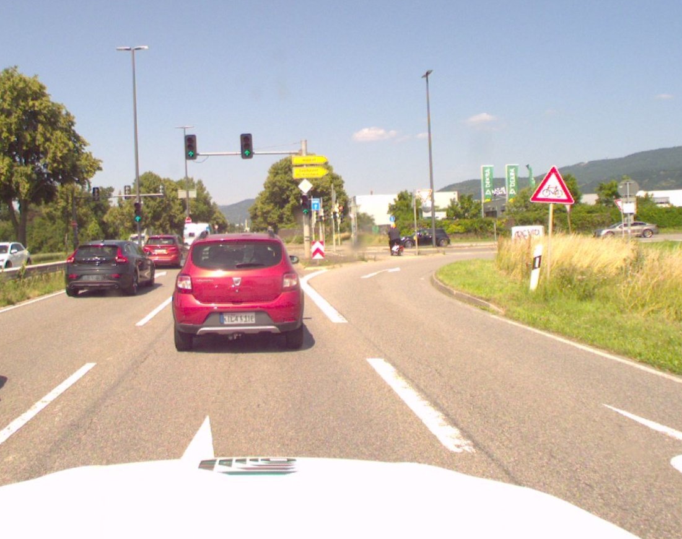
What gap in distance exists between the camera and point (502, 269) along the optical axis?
19271mm

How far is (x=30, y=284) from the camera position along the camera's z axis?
49.1 feet

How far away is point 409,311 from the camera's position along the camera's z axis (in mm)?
11603

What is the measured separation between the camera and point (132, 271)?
14.8m

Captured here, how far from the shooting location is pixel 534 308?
1157 centimetres

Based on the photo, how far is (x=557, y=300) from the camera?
11873mm

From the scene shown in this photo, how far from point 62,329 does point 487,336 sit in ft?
21.7

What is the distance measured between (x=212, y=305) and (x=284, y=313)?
0.89 m

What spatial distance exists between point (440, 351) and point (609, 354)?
192cm

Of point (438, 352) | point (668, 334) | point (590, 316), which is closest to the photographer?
point (438, 352)

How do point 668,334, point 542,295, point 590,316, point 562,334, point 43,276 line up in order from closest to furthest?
point 668,334, point 562,334, point 590,316, point 542,295, point 43,276

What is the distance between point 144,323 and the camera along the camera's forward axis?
10.1 meters

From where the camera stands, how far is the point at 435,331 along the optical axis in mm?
9491

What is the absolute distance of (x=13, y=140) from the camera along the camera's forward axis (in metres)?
45.1

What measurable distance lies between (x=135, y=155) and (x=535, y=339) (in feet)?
93.7

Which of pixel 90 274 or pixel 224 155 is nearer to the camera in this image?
pixel 90 274

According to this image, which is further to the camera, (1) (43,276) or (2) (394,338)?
(1) (43,276)

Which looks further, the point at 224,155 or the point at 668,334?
the point at 224,155

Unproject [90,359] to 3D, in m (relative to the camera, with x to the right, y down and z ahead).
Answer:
(-3.14, 1.11, 7.10)

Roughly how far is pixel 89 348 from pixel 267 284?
263 centimetres

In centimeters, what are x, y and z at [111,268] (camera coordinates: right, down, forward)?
(-562, 0, 1385)

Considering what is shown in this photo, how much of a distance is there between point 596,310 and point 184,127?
52.3m

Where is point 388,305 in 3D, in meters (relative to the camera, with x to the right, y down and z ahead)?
(0.83, 0.70, 12.66)
